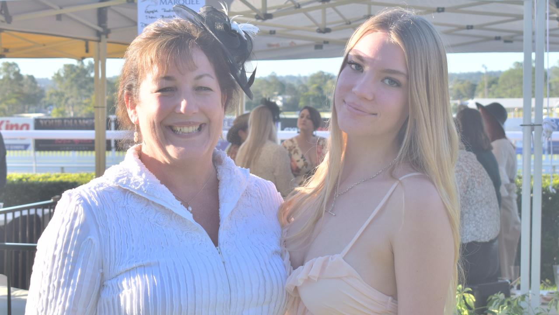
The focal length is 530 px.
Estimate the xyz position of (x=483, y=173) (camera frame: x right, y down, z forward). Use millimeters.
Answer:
(1685, 132, 4344)

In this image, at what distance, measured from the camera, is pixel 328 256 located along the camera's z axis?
170cm

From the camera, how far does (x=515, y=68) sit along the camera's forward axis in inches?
1345

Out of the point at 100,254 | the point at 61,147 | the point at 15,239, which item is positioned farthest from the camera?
the point at 61,147

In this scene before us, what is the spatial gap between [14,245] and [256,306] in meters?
2.06

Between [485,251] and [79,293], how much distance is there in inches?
136

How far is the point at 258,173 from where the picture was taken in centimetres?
523

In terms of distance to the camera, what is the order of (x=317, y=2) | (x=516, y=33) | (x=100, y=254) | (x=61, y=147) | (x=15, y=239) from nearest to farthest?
(x=100, y=254) → (x=15, y=239) → (x=317, y=2) → (x=516, y=33) → (x=61, y=147)

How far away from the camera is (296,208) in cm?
206

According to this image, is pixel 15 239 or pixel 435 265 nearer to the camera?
pixel 435 265

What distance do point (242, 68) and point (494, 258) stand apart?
3.18 m

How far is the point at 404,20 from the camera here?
1.74m

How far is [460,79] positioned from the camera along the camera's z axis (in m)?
50.6

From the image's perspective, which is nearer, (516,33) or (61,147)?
(516,33)

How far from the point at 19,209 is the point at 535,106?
3600 mm

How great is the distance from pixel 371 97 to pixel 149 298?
0.92m

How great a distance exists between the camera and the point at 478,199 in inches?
168

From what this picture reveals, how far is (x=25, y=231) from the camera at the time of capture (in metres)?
4.18

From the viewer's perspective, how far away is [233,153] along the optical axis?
5965 mm

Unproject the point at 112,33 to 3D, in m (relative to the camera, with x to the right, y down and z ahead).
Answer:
(-2.05, -1.52, 6.45)

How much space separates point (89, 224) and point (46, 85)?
6192 centimetres

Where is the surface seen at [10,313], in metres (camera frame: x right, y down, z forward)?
(-1.65, 0.96, 3.22)

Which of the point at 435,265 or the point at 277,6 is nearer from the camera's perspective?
the point at 435,265
